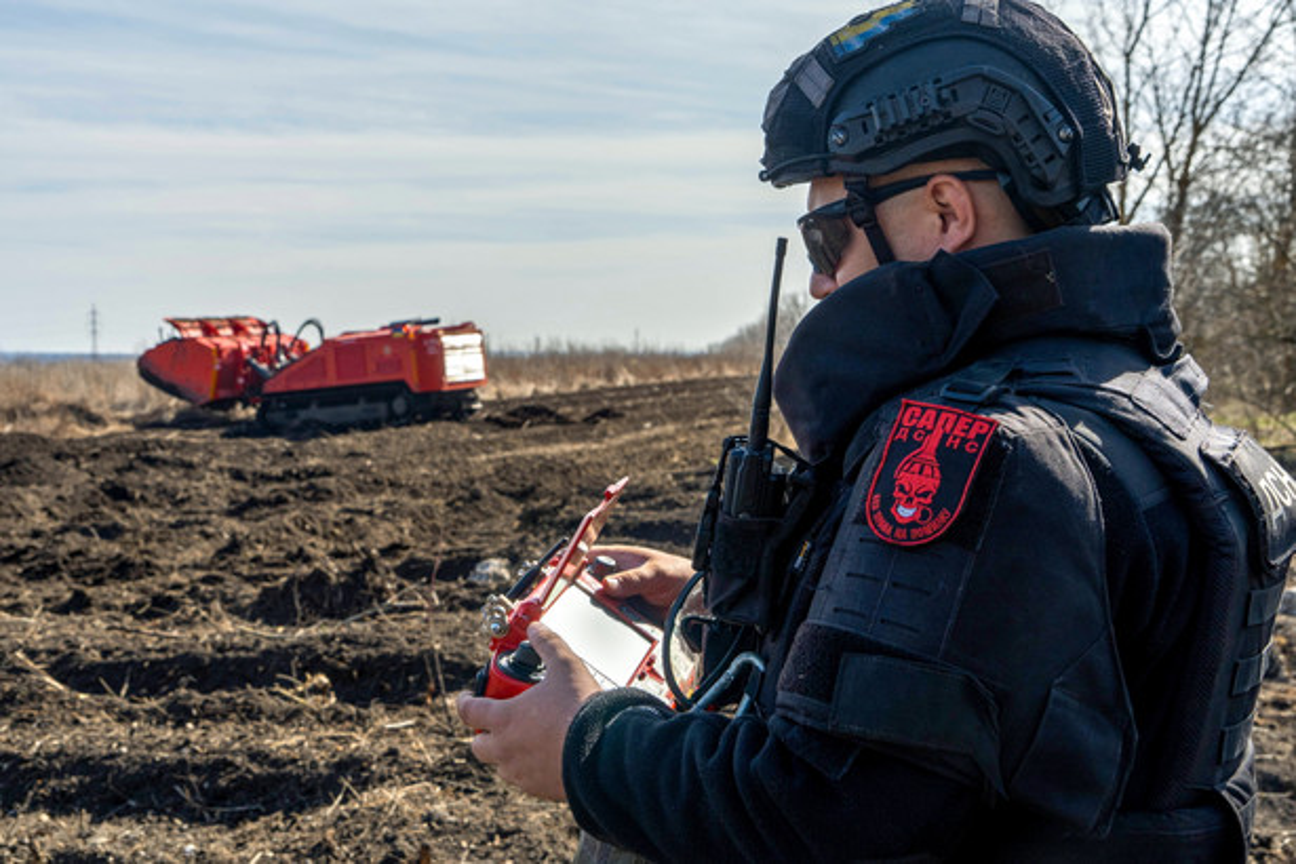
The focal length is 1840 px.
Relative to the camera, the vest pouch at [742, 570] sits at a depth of 1.32m.
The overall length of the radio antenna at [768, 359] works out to 0.16m.
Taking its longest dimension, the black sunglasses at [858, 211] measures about 0.15m.
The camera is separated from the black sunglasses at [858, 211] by 1.34m.
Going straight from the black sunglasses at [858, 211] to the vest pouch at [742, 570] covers 0.27m.
